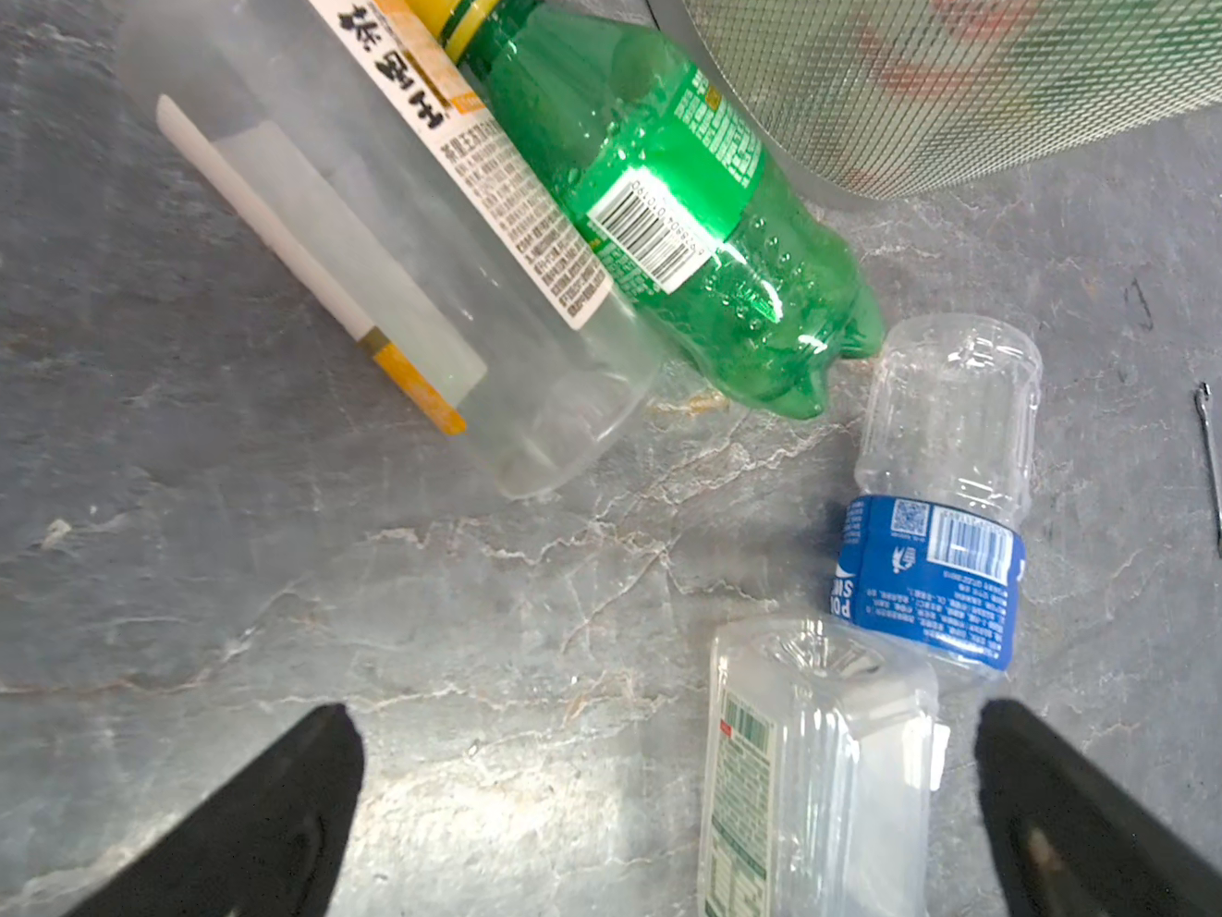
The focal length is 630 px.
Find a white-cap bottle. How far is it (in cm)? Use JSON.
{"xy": [282, 67], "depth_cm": 11.7}
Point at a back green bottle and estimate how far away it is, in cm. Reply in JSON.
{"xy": [639, 148], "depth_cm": 15.7}
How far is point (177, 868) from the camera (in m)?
0.065
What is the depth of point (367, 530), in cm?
16.9
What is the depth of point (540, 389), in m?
0.141
